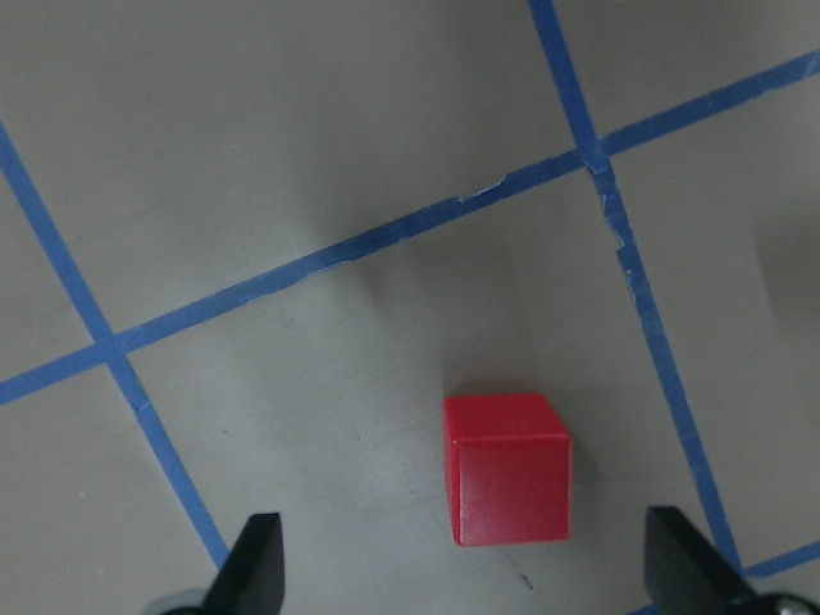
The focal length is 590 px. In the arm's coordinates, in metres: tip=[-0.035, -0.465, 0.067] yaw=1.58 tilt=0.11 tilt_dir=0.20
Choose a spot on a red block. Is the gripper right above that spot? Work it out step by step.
Red block: pixel (508, 442)
Where the gripper would land: (443, 429)
Offset right in the image: about 0.022 m
Offset up in the image: about -0.001 m
Image right, in the arm's axes = (cos(yaw), sin(yaw)) = (cos(1.58), sin(1.58)) = (-0.009, 1.000)
Image up, in the arm's axes = (-sin(yaw), cos(yaw)) = (-1.000, -0.009)
Move = offset right * image right + offset up * image up = 0.022 * (-0.009, 1.000) + (-0.001) * (-1.000, -0.009) = (0.001, 0.022) m
New position = tip + move = (-0.035, -0.465) + (0.001, 0.022) = (-0.034, -0.443) m
Length of the move = sqrt(0.001^2 + 0.022^2) = 0.022 m
Lined up (within 0.02 m)? 0.022 >= 0.02, so no
